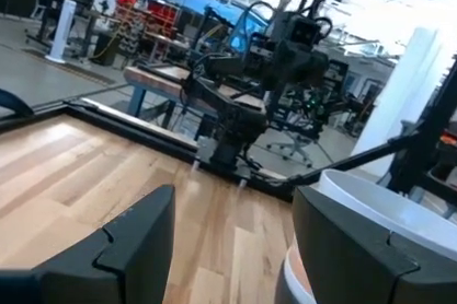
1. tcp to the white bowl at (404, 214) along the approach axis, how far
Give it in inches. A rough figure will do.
9 in forward.
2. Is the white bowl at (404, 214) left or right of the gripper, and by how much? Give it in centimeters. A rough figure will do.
Best guess: 19 cm right.
